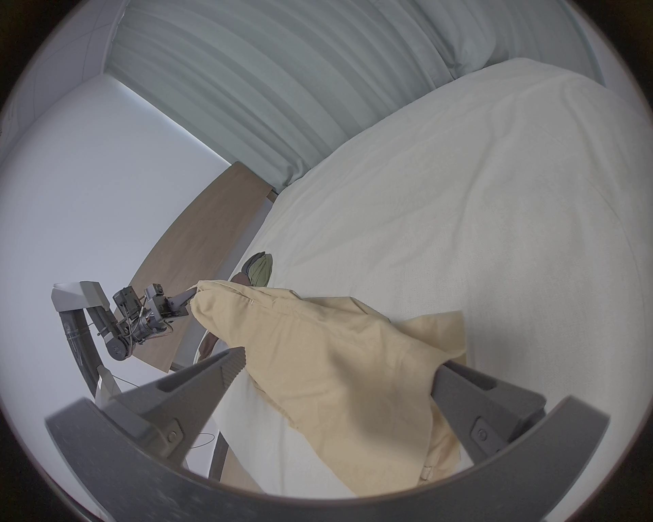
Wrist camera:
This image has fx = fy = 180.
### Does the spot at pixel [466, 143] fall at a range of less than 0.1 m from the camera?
no

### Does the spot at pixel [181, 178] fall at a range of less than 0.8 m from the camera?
no

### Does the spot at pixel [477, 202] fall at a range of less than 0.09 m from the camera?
no

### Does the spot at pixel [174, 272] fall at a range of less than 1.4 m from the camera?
yes

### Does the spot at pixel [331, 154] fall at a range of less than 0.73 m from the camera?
no

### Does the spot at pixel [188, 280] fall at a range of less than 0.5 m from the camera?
no

